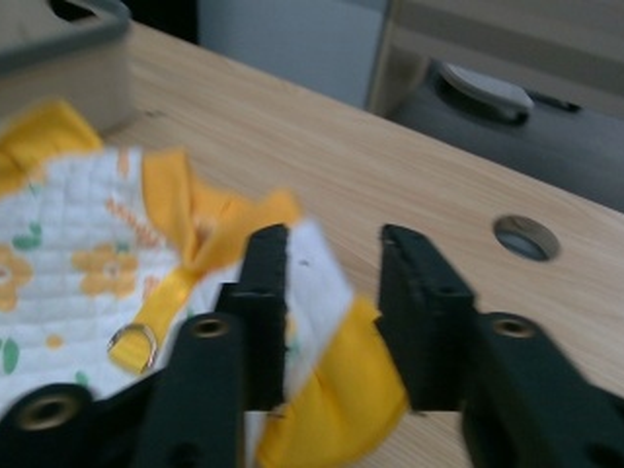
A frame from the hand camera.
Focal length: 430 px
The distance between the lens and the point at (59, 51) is 27.3 cm.
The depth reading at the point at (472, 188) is 35.4 cm.
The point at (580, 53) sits 111.6 cm from the camera.
